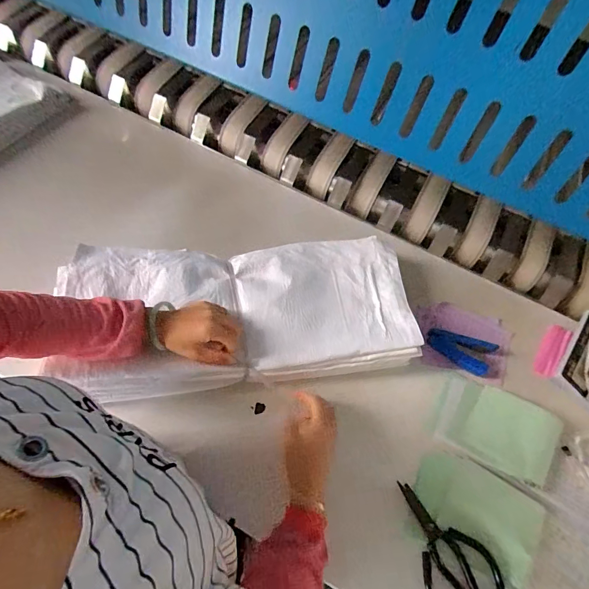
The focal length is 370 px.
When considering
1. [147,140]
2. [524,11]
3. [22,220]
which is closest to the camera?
[524,11]

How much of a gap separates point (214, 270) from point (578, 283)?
0.658 m

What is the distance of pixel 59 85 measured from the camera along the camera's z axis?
32.23 inches

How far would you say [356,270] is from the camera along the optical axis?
619 millimetres

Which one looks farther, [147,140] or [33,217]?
[147,140]

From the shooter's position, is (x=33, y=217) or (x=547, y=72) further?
(x=33, y=217)

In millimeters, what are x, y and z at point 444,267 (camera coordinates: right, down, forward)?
(284, -52, 693)

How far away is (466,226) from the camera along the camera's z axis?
28.29 inches

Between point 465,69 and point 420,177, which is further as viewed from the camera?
point 420,177

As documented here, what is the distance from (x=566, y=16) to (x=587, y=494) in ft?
2.103

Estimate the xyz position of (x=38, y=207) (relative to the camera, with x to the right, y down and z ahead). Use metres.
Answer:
(-0.514, -0.174, 0.732)

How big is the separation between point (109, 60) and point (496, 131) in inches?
33.81

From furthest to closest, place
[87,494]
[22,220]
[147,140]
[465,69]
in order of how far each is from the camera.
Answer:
1. [147,140]
2. [22,220]
3. [465,69]
4. [87,494]

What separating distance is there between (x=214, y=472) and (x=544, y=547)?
1.545 feet

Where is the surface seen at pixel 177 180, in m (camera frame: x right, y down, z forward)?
(-0.246, -0.239, 0.766)

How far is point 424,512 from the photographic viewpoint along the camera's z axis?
0.504 m

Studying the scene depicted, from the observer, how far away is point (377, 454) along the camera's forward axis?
546mm

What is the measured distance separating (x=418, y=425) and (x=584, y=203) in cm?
41.5

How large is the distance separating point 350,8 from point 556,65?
0.291m

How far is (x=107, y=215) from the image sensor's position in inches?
30.13

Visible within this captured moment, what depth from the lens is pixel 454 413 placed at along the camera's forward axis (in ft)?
1.855

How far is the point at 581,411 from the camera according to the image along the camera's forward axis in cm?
57.1

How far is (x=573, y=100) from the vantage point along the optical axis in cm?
47.9
